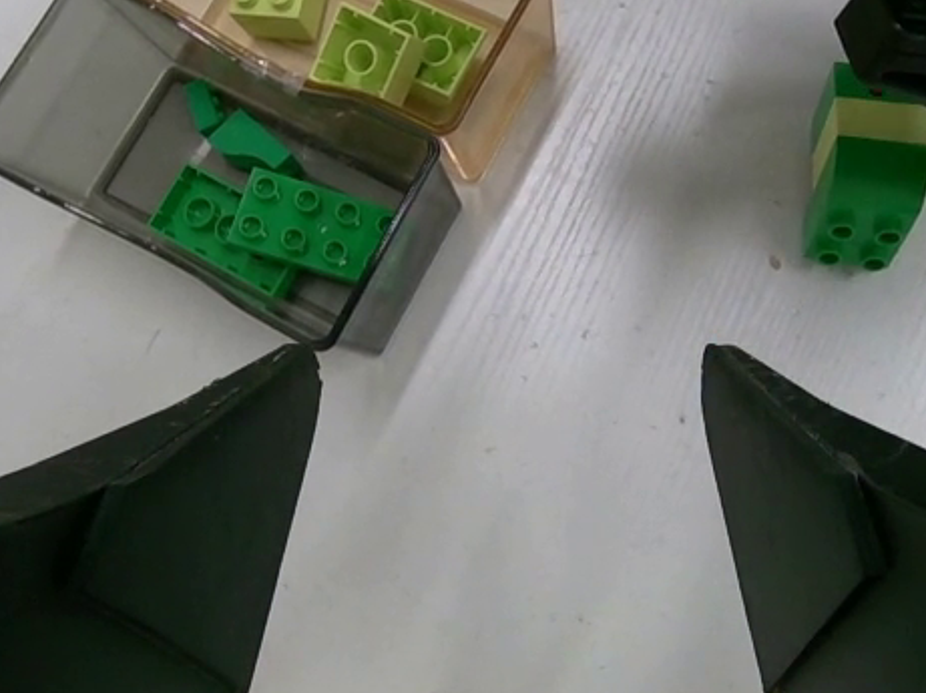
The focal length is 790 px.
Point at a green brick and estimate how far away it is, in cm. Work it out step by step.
Pixel: (308, 225)
Edges: (297, 265), (323, 187)
Span in pixels = sqrt((323 - 297)^2 + (265 - 187)^2) = 82 px
Physical span ≈ 3.2 cm
Depth = focal length * physical span / span in pixels = 790 * 3.2 / 82 = 30.8 cm
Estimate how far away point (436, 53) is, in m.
0.319
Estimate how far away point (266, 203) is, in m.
0.299
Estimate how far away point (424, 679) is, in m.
0.285
